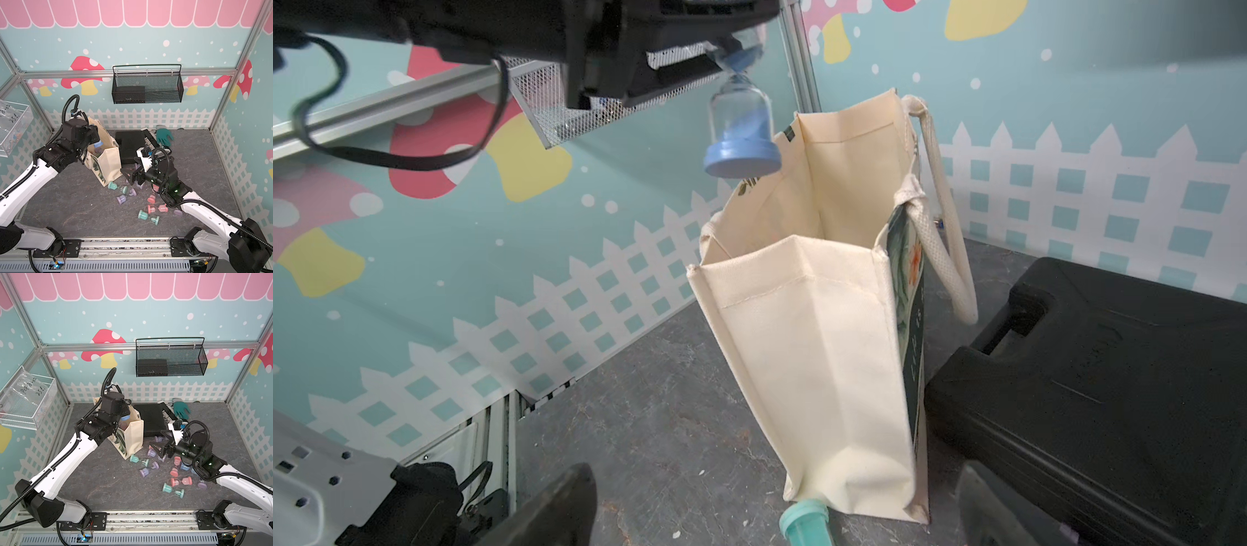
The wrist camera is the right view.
How far must the jaws travel forward to reach the level of the case at (1116, 372) in cm?
15.7

Distance the end effector must still advance to come level with the canvas bag at (807, 361) in cm?
15.3

State whether the canvas bag at (807, 361) appears left or right of the gripper.
right

left or right of the jaws: the case at (1116, 372)
right

